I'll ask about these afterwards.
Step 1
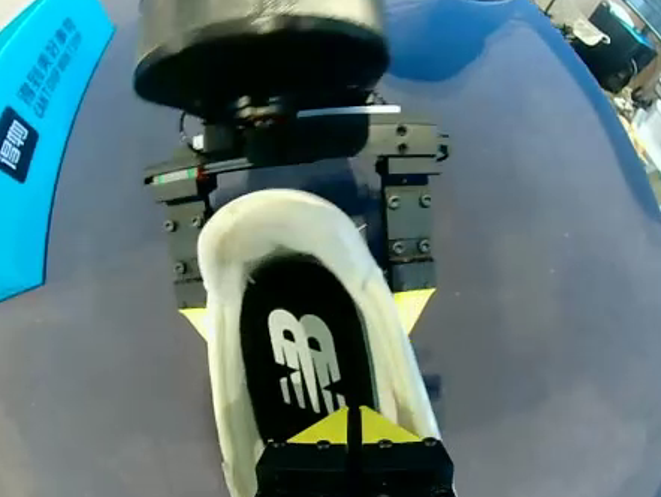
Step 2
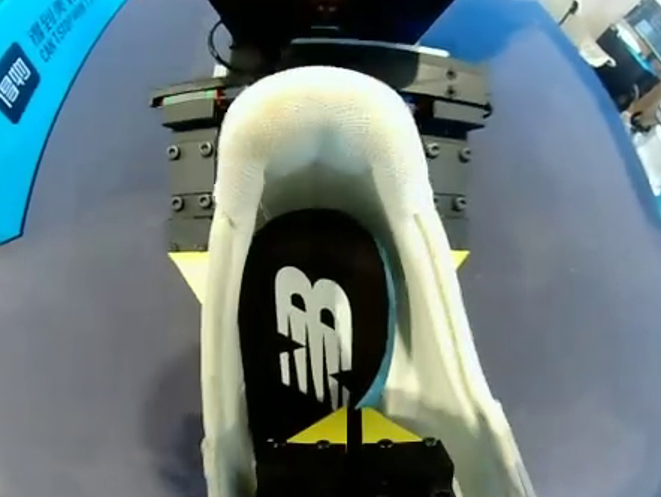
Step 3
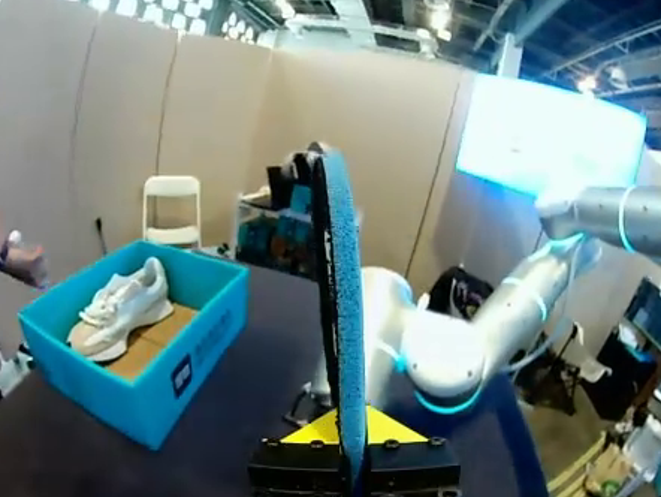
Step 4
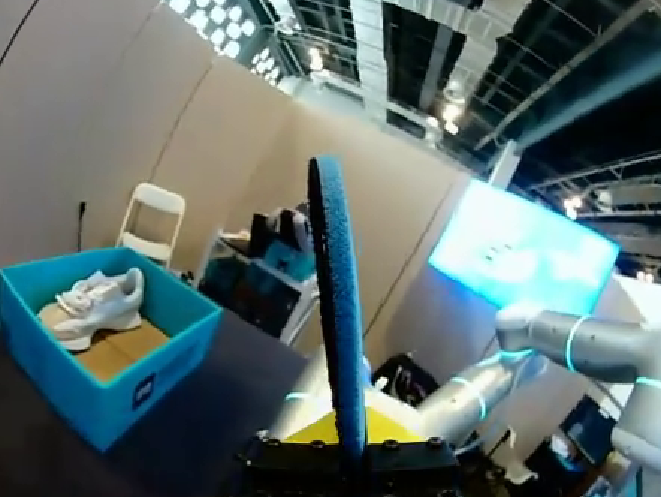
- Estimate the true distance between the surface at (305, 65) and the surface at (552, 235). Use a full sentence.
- The Euclidean distance from the surface at (305, 65) to the surface at (552, 235) measures 653.2cm.
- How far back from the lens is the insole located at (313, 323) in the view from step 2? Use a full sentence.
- The camera sees the insole located at (313, 323) in the view from step 2 at a depth of 11.0cm.
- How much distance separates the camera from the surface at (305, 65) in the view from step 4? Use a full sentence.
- The camera is separated from the surface at (305, 65) in the view from step 4 by 623.3cm.
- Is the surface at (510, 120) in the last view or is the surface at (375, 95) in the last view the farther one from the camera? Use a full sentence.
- Comparing the surface at (375, 95) in the last view and the surface at (510, 120) in the last view, the more distant object is the surface at (375, 95) in the last view.
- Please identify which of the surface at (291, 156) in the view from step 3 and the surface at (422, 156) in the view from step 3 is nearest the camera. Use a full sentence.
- Measured from the camera, the closer of the surface at (291, 156) in the view from step 3 and the surface at (422, 156) in the view from step 3 is the surface at (291, 156) in the view from step 3.
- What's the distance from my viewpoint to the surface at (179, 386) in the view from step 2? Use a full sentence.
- Relative to the camera, the surface at (179, 386) in the view from step 2 sits at a depth of 14.2cm.
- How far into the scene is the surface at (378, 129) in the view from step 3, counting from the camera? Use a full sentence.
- The distance from the camera to the surface at (378, 129) in the view from step 3 is 211.6cm.
